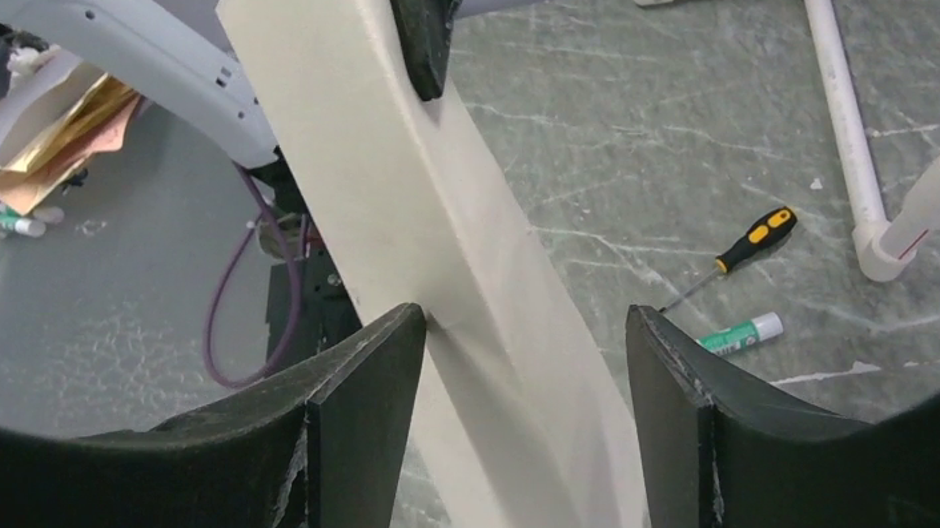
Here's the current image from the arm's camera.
> Along the line the hand is pointing, how far ahead of the fingertips does the yellow-handled screwdriver lie in cm? Format: JSON
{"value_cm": 26.3}
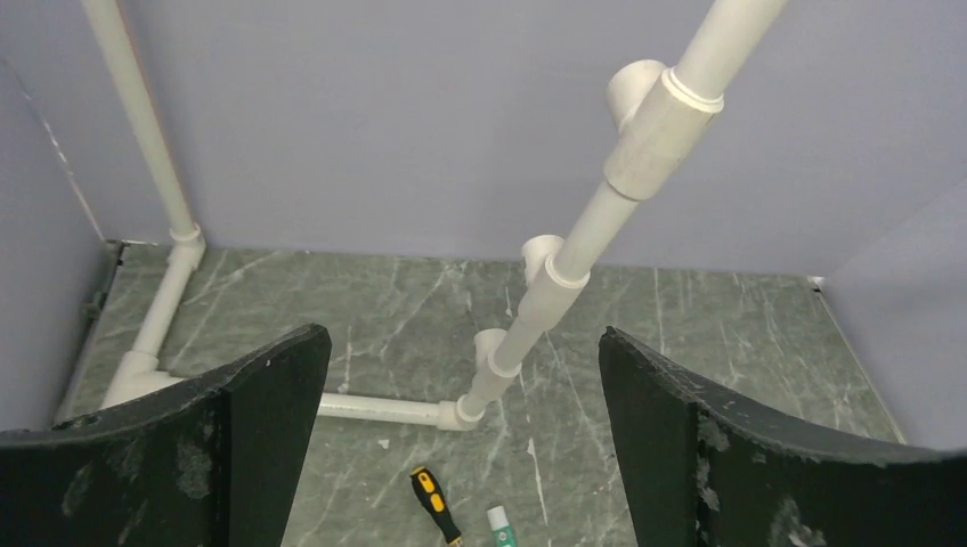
> Along the line the hand is pointing, how far ahead of the fingertips does the yellow-handled screwdriver lie in cm? Format: JSON
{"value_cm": 7.4}
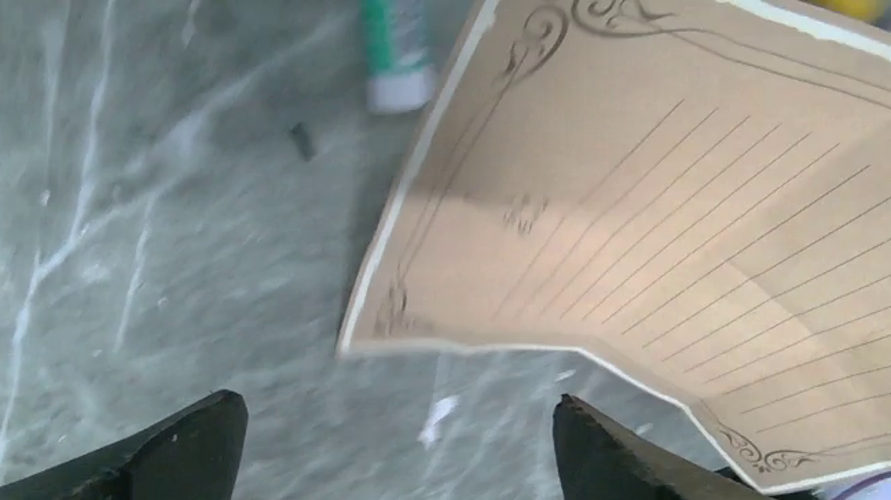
> Along the line the hand is pointing, how far ahead of the fingertips does the glue stick lie in cm? Format: JSON
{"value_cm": 13.1}
